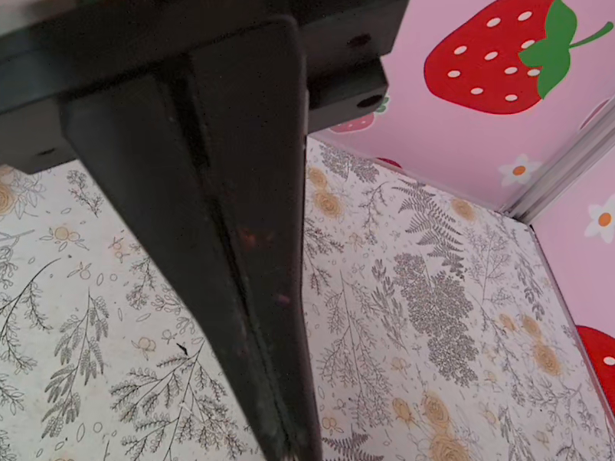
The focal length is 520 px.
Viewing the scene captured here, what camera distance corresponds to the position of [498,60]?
70.0 centimetres

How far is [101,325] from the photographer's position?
0.391 m

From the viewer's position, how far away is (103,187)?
95 mm

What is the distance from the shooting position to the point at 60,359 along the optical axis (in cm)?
36.0

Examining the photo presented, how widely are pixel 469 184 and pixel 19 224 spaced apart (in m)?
0.661

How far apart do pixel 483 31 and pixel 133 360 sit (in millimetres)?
564

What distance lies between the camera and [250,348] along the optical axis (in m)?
0.101

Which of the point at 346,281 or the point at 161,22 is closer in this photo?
the point at 161,22

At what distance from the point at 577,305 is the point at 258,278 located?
0.748 meters

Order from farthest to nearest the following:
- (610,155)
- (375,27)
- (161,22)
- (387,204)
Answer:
(610,155) → (387,204) → (375,27) → (161,22)

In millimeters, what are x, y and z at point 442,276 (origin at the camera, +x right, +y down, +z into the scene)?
(158, 50, 636)

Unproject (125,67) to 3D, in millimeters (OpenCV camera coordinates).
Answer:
(-34, -29, 93)

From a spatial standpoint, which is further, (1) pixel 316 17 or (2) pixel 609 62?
(2) pixel 609 62

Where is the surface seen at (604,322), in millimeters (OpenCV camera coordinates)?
(376, 108, 699)

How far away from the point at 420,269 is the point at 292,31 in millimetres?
547

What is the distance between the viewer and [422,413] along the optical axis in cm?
49.1

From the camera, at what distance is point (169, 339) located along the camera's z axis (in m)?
0.412

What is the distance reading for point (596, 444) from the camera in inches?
22.80

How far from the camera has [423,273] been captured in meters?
0.623

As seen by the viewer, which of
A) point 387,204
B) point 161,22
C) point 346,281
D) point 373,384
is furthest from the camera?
point 387,204

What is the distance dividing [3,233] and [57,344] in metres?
0.103

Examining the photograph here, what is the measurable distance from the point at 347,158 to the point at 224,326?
0.614 meters

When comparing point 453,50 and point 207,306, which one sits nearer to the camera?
point 207,306
